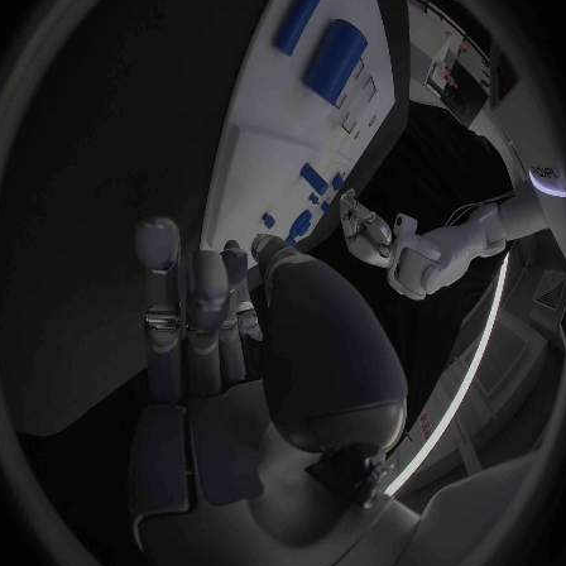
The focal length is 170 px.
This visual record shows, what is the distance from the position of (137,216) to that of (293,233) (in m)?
0.293

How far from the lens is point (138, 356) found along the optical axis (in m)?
0.219

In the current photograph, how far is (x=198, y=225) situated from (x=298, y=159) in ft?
0.418

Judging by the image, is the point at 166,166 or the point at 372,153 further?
the point at 372,153

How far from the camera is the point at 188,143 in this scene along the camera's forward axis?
0.315 feet

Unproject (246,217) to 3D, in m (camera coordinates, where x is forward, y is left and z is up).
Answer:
(0.184, 0.041, 0.059)

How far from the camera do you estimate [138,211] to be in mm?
97

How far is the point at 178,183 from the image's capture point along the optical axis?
113 mm

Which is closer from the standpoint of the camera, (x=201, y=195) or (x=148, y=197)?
(x=148, y=197)

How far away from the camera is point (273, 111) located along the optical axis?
0.390ft

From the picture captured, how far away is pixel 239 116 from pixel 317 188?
0.117 metres

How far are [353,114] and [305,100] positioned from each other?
81 mm

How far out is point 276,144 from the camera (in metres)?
0.136

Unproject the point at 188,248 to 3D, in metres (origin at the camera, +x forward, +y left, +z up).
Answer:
(0.174, 0.107, 0.032)

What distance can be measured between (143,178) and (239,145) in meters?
0.074

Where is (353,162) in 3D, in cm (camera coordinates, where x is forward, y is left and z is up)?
(33.6, -16.4, 22.2)

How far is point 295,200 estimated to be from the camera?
24.6 cm

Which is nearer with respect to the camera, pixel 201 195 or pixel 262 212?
pixel 201 195

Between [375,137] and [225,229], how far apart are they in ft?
1.403

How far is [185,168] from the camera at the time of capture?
108 millimetres

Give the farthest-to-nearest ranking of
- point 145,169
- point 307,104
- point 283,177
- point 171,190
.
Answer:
point 283,177, point 307,104, point 171,190, point 145,169

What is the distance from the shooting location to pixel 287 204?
0.237 meters

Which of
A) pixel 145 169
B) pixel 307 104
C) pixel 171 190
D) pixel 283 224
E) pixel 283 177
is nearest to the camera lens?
pixel 145 169
